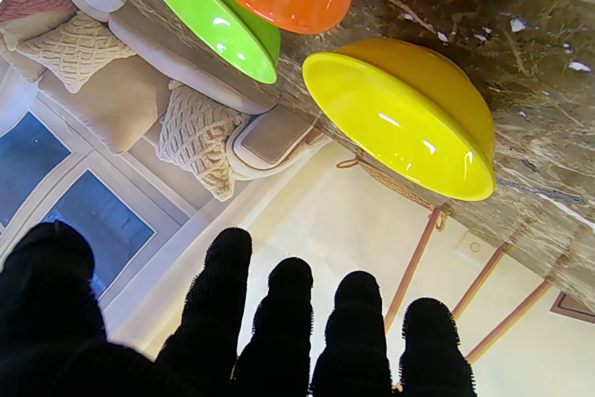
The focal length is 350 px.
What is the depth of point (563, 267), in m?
0.380
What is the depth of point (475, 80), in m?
0.211
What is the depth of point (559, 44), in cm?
15.1
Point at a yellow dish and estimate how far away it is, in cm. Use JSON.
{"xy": [427, 132], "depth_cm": 25.8}
